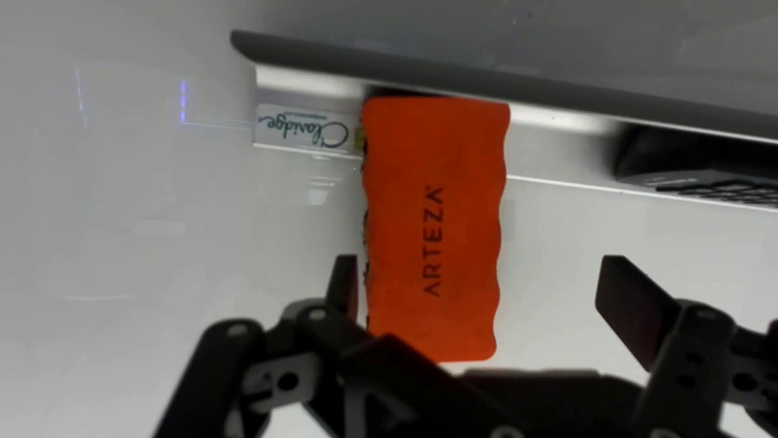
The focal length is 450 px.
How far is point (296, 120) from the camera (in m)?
0.185
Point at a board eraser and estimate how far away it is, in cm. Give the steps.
Pixel: (433, 171)
Edge pixels: (364, 225), (500, 233)
Size in pixels = √((500 - 364)² + (233 - 225)²) = 136 px
True size ≈ 5.4 cm
Distance from the camera = focal length · true size / size in pixels = 450 · 5.4 / 136 = 17.9 cm
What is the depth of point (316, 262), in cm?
22.9
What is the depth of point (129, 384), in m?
0.247
